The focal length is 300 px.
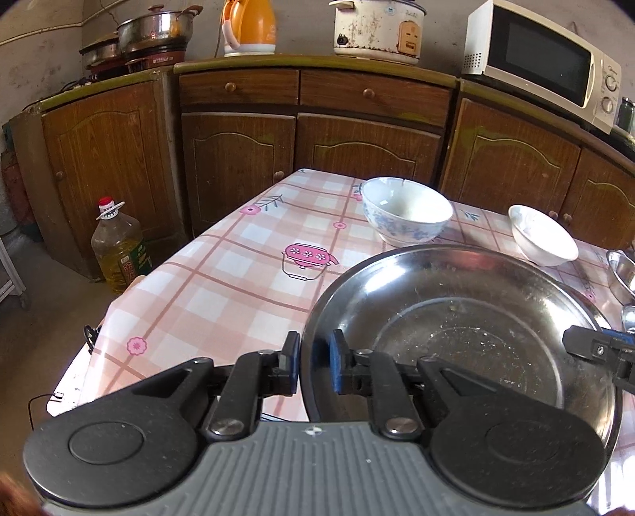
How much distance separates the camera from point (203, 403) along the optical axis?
77 mm

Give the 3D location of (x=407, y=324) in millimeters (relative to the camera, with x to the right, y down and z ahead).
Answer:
(63, 37, 195)

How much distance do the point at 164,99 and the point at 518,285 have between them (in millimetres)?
939

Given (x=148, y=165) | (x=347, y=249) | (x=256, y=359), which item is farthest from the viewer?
(x=148, y=165)

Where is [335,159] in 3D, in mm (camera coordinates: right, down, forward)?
(52, -292, 734)

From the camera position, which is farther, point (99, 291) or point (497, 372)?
point (99, 291)

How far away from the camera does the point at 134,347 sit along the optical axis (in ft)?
0.734

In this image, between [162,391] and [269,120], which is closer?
[162,391]

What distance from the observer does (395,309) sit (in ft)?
0.658

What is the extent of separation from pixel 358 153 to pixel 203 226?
0.588 meters

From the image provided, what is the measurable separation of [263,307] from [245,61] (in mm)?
671

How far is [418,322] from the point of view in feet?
0.644

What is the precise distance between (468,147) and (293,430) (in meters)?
0.753

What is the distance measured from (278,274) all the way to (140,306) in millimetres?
159

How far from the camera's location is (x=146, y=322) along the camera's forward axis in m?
0.247

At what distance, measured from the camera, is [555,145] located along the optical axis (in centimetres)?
52.0

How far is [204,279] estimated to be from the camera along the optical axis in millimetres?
307

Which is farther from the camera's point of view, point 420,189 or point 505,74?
point 505,74

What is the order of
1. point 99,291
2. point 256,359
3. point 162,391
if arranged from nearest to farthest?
1. point 162,391
2. point 256,359
3. point 99,291

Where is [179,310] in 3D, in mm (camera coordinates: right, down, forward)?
(-134, 39, 269)

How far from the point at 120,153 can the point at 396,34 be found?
0.868m

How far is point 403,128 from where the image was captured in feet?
2.107

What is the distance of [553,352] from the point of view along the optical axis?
155mm
